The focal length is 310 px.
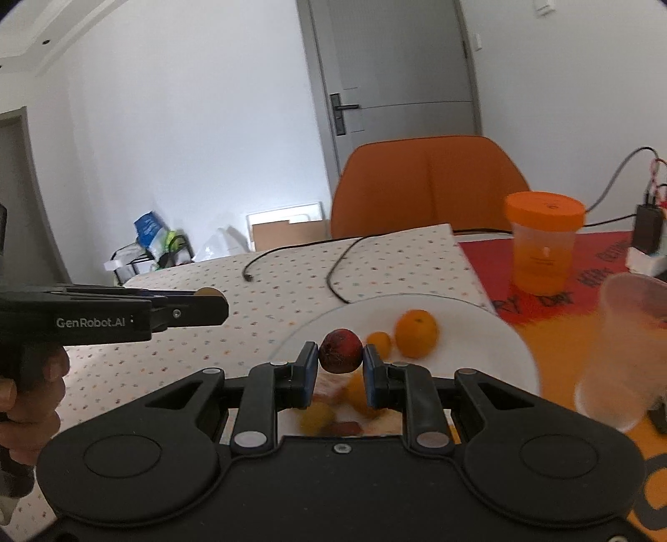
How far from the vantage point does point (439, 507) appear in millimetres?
38

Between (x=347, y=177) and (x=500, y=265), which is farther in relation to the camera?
(x=347, y=177)

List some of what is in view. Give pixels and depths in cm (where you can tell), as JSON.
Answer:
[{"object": "small dark red fruit", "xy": [339, 350], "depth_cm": 12.4}, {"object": "smaller orange fruit", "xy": [378, 343]}]

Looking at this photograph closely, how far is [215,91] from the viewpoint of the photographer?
56.14 inches

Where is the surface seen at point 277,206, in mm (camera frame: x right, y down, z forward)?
(-375, -398, 1720)

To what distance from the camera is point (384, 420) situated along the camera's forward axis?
186 mm

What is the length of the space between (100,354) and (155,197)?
5.797ft

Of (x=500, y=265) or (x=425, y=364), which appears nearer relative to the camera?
(x=425, y=364)

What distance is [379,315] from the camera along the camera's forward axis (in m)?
0.28

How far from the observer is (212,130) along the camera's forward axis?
1.53 meters

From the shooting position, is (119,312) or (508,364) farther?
(508,364)

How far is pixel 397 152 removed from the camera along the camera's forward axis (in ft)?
2.22

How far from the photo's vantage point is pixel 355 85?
4.509 ft

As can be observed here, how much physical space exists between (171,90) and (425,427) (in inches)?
80.95

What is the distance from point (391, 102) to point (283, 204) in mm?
816

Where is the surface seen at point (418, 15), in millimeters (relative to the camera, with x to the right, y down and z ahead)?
(389, -1352, 1155)

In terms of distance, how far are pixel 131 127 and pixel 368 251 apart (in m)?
1.99

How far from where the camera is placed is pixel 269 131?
1.53m
